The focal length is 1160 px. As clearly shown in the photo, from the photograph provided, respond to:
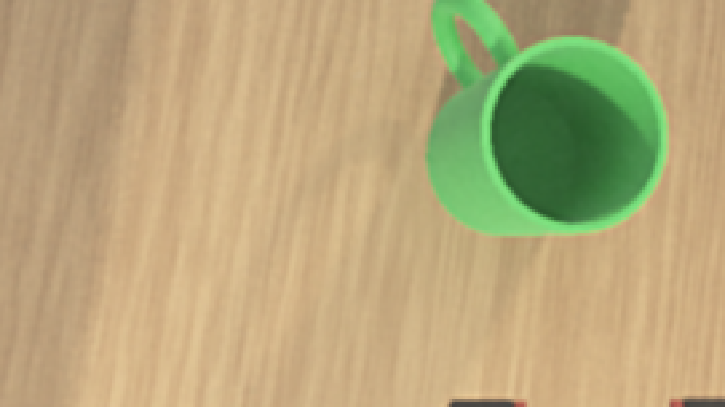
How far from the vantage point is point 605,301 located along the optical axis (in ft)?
1.705

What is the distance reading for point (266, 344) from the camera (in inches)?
19.69

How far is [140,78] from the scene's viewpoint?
0.498m

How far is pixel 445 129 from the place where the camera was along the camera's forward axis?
473mm

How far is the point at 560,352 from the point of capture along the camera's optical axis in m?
0.516

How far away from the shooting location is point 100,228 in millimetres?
494

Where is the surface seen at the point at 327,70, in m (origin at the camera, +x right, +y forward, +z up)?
(-0.014, 0.508, 0.057)

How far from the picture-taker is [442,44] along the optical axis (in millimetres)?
480

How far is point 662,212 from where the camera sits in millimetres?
525

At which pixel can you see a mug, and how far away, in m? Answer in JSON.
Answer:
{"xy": [544, 129], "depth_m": 0.515}
